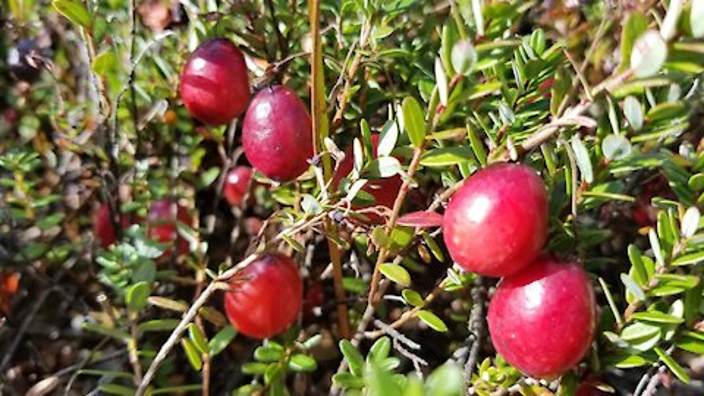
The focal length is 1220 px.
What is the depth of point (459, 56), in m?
0.172
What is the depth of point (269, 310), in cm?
21.7
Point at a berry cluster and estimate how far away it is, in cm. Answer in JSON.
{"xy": [528, 273], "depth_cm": 18.5}
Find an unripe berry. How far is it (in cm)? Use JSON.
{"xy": [264, 297], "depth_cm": 21.5}
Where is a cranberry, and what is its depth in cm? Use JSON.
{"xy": [543, 317], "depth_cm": 18.3}
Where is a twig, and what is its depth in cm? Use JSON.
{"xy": [393, 220], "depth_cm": 19.8}
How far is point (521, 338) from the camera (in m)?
0.185
